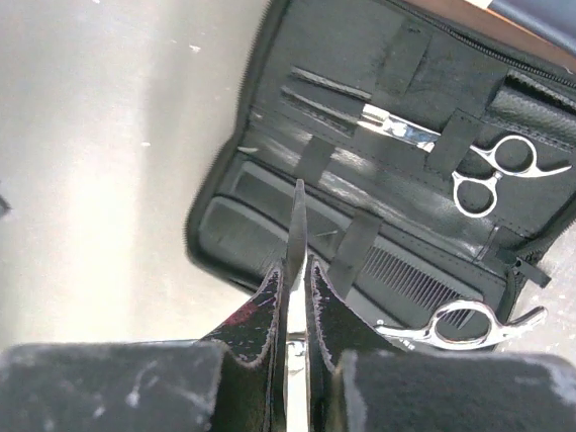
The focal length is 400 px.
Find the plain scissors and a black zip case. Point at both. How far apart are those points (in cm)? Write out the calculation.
Plain scissors: at (376, 119), depth ≈ 24.5 cm
Black zip case: at (341, 47), depth ≈ 24.0 cm
Difference across the image ≈ 4.9 cm
Depth difference = 24.5 - 24.0 = 0.5 cm
Straight-line distance = √(difference across the image² + depth difference²) = √(4.9² + 0.5²) = 4.9 cm
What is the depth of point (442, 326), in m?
0.266
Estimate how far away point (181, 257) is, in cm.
32.1
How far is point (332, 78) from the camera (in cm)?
24.7
